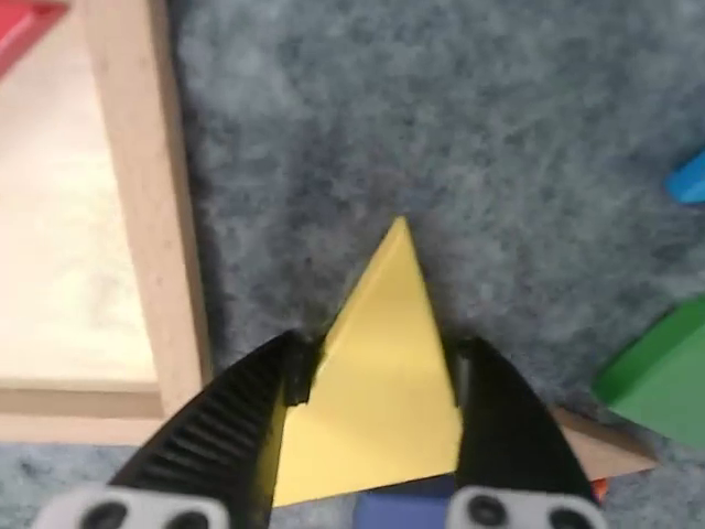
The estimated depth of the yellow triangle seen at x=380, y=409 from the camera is 12 cm.
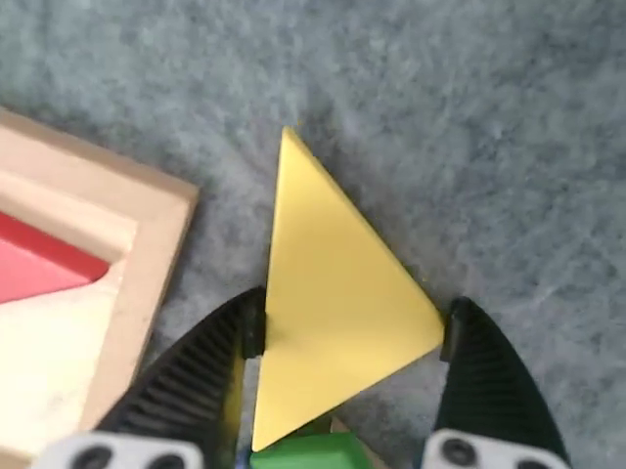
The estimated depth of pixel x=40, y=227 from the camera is 11 cm.
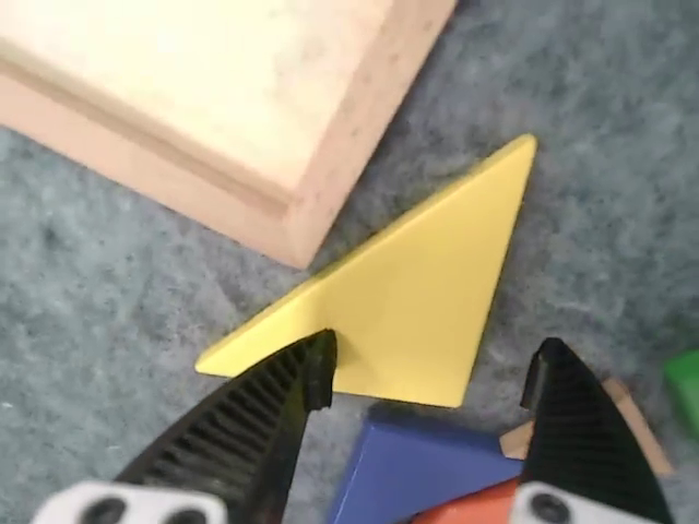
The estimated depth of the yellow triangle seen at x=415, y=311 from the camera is 12 cm.
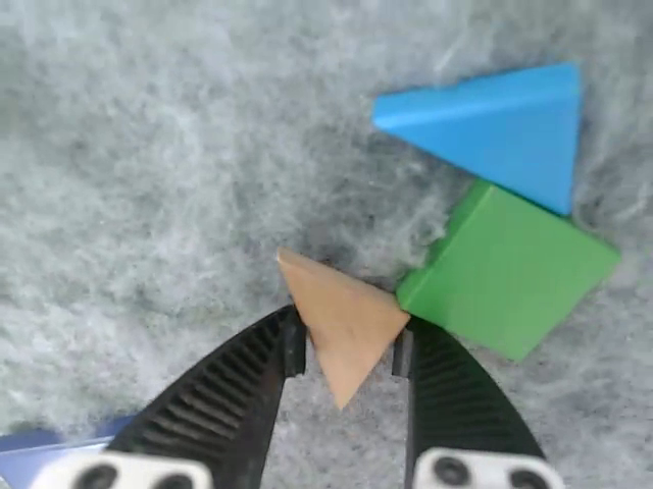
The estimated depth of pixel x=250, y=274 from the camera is 13 cm.
